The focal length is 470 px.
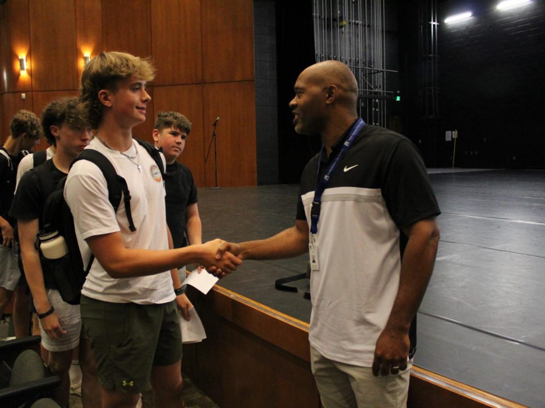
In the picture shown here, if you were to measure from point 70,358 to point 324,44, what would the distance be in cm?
969

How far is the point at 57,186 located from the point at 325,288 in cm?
104

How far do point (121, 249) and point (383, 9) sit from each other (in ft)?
43.5

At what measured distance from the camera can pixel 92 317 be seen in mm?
1414

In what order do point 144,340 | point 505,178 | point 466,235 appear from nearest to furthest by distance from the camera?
point 144,340
point 466,235
point 505,178

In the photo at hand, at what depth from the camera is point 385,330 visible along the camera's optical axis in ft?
3.73

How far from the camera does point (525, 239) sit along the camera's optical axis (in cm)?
341

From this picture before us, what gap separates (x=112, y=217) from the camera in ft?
4.21

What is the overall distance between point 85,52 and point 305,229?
9.73m

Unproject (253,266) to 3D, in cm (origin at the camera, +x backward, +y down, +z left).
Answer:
(-288, 38, 12)

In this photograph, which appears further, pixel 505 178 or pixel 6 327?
pixel 505 178

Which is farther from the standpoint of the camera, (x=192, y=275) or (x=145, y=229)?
(x=192, y=275)

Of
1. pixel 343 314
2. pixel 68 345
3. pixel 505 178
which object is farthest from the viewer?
pixel 505 178

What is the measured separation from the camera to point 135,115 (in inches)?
56.0

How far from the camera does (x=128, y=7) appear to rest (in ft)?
31.3

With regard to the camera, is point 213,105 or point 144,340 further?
point 213,105

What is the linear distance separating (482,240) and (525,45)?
36.4 ft

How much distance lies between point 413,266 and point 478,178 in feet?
30.0

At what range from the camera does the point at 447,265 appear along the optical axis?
107 inches

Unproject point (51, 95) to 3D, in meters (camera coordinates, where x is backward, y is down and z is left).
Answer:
(-9.96, -2.32, 4.72)

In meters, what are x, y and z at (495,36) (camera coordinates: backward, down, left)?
(-12.94, -4.55, -6.04)

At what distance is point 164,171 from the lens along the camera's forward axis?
1582 millimetres

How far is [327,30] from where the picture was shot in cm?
1062
